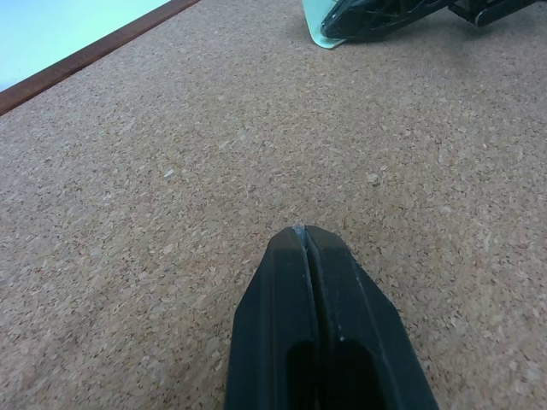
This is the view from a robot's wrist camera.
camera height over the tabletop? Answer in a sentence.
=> The camera is at 0.089 m.
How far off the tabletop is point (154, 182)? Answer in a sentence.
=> It's 0.000 m up.
